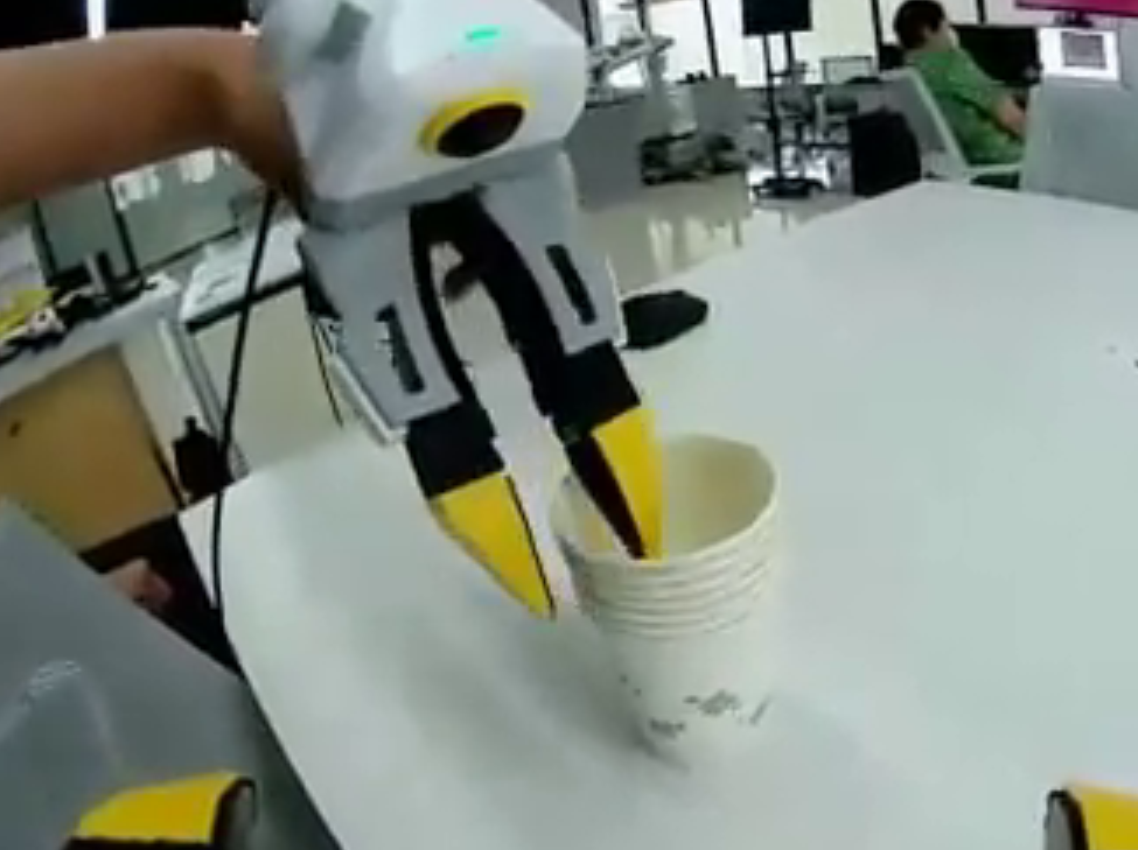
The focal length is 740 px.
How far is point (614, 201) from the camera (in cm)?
510.0
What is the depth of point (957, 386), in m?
0.505
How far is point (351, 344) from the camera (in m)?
0.196
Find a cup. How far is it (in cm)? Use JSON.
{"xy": [684, 617], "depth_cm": 22.1}
